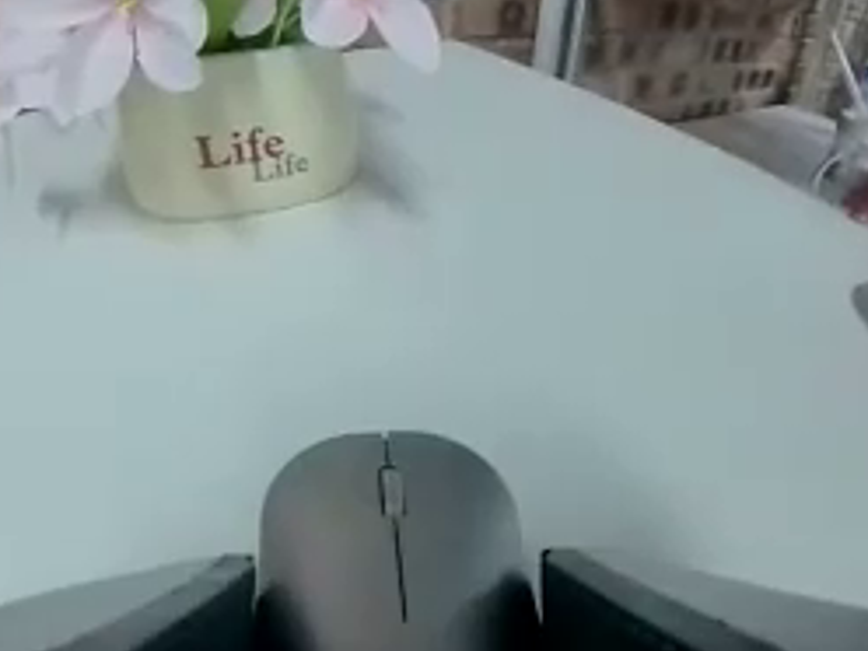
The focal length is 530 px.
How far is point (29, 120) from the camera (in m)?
0.37
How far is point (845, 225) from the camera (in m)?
0.27
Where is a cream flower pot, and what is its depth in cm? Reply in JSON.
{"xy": [267, 124], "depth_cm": 22.6}
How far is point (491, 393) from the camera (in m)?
0.17
